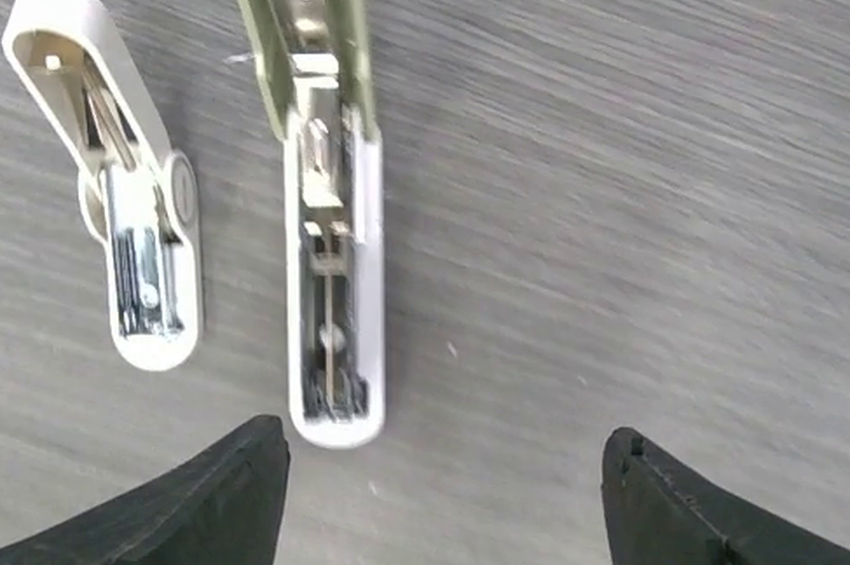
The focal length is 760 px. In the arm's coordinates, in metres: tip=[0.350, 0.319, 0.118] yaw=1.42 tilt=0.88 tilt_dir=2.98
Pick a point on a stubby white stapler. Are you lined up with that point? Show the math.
Stubby white stapler: pixel (63, 44)
Where the gripper would land if lowered vertically: (442, 406)
Offset right in the image ≈ -0.089 m
Offset up in the image ≈ 0.090 m
Image right, in the arm's axes = (cos(yaw), sin(yaw)) = (cos(1.42), sin(1.42)) = (0.150, 0.989)
Image up, in the arm's axes = (-sin(yaw), cos(yaw)) = (-0.989, 0.150)
Move = offset right × image right + offset up × image up = -0.089 × (0.150, 0.989) + 0.090 × (-0.989, 0.150) = (-0.102, -0.075) m
New position = tip + move = (0.350, 0.319) + (-0.102, -0.075) = (0.248, 0.244) m
Distance to move = √((-0.102)² + (-0.075)²) = 0.127 m
Lined up (within 0.02 m)? 0.127 ≥ 0.02, so no
